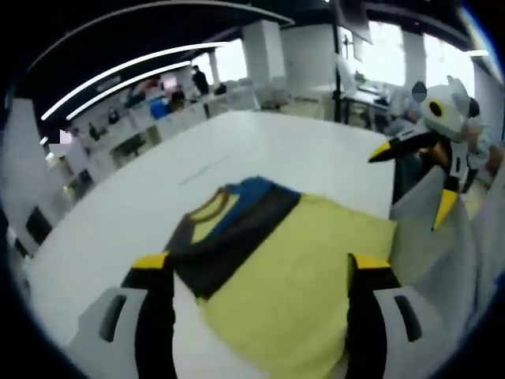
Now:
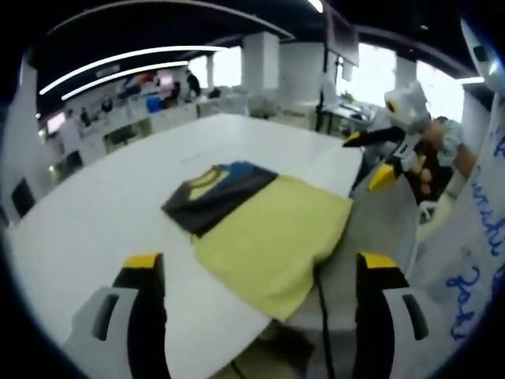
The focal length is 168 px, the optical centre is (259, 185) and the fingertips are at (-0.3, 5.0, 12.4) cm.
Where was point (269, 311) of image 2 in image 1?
out of view
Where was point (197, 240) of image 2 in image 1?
[204, 303]
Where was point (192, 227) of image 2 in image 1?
[198, 286]
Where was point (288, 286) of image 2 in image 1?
[319, 351]
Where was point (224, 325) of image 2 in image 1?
out of view
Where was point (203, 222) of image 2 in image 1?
[210, 278]
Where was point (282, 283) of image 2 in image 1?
[312, 348]
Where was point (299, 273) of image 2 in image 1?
[333, 336]
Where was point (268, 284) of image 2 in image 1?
[293, 355]
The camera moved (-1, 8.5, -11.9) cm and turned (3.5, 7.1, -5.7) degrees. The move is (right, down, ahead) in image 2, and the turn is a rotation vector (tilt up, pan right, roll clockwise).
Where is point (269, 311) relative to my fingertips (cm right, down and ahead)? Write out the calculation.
Same point in image 1: out of view, so can't triangulate
Depth ≈ 20.3 cm
Right of the camera ≈ 1.6 cm
Down from the camera ≈ 19.2 cm
Offset = (right, down, depth) - fingertips = (1.6, 19.2, 20.3) - (-0.3, 5.0, 12.4) = (1.9, 14.2, 7.9) cm
If I closed now, would that point be between the fingertips? no
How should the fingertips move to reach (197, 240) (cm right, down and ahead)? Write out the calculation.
Same point in image 1: (204, 303)
Lens distortion: too large to triangulate
Depth ≈ 31.3 cm
Right of the camera ≈ -12.5 cm
Down from the camera ≈ 11.2 cm
Offset = (right, down, depth) - fingertips = (-12.5, 11.2, 31.3) - (-0.3, 5.0, 12.4) = (-12.2, 6.2, 18.9) cm
If I closed now, would that point be between the fingertips? no
